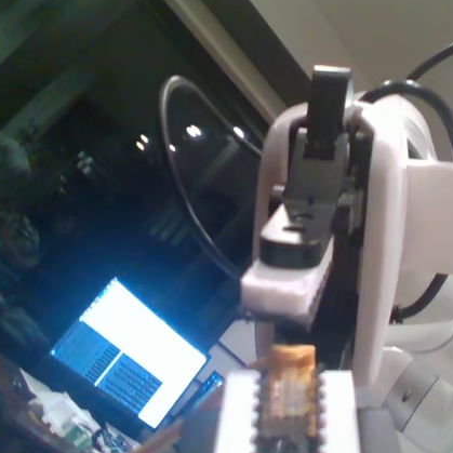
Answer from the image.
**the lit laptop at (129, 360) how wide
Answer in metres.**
0.263

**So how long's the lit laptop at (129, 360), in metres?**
0.394

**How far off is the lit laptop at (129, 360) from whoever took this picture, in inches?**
78.5

